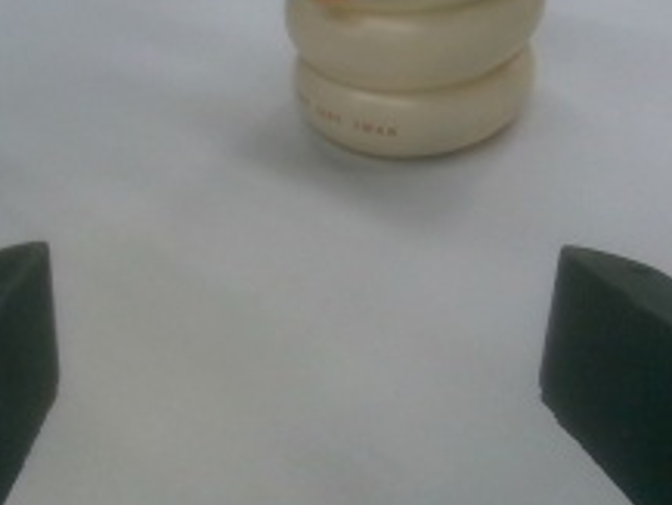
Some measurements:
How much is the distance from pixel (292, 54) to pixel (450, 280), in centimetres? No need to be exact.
around 18 centimetres
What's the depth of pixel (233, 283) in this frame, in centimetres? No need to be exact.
around 24 centimetres
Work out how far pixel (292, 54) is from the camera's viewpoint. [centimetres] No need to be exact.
around 36 centimetres
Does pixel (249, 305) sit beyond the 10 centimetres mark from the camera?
yes
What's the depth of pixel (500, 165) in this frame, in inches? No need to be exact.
around 11 inches
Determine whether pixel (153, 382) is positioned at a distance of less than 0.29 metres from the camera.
yes
